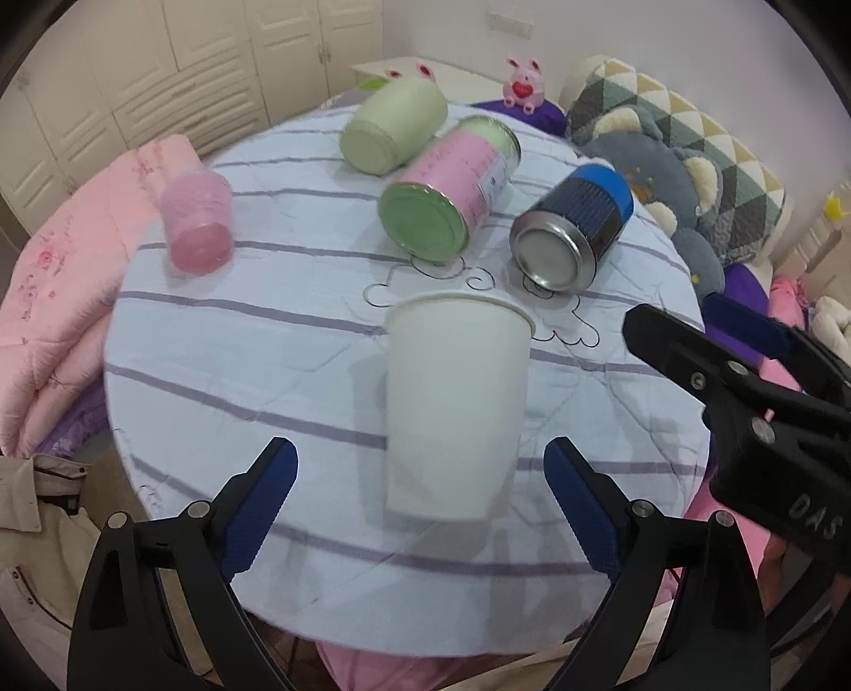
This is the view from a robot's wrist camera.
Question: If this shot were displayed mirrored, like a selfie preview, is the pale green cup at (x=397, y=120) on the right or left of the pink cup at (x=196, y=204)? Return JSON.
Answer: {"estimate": "left"}

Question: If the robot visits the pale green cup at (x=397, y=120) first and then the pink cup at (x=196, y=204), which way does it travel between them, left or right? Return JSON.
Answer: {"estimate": "left"}

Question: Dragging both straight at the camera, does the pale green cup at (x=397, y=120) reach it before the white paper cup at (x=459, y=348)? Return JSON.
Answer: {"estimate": "no"}

